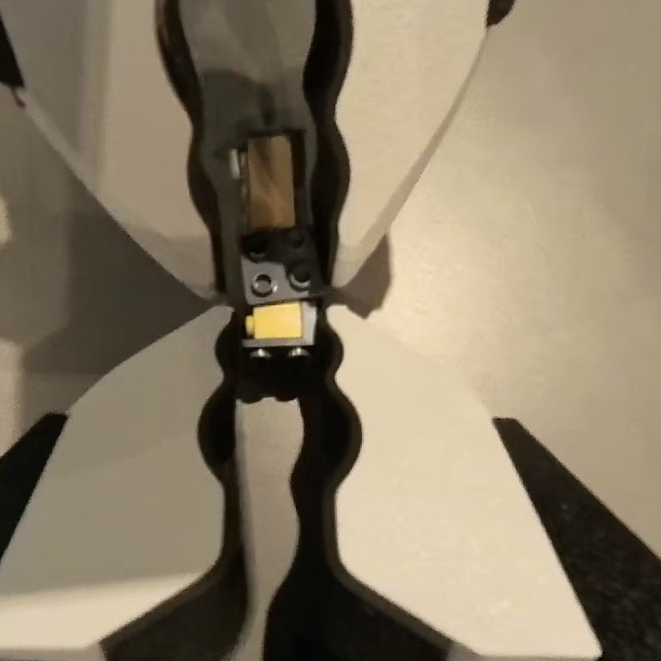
**How far back from the lens is the dark grey brick at pixel (275,269)? Tell me briefly.**
12.9 centimetres or so.

**Is the gap between the camera and the surface at (453,539) smaller than 20 centimetres? Yes or no?**
yes

**I'm trying to figure out if the surface at (649,228) or the surface at (134,366) is closer to the camera. Which? Tell me briefly.**
Closer: the surface at (134,366)

**What's the depth of the surface at (467,369) in this frame? Tell me briefly.**
Looks like 14.7 centimetres.

**How much distance separates the camera from the surface at (640,184)? Tell me briefly.**
Estimated at 16.5 centimetres.

**Find the real distance, not the image one, between the surface at (186,486) and the dark grey brick at pixel (275,269). Tell me briefly.**
Best guess: 5.9 centimetres.

**From the camera's point of view, which is nearer: the surface at (231,15) or the surface at (186,486)? Answer in a sentence.**
The surface at (186,486) is closer.

**What distance is there between the surface at (453,539) and the surface at (649,228)? Tell me briefly.**
Approximately 11.7 centimetres.

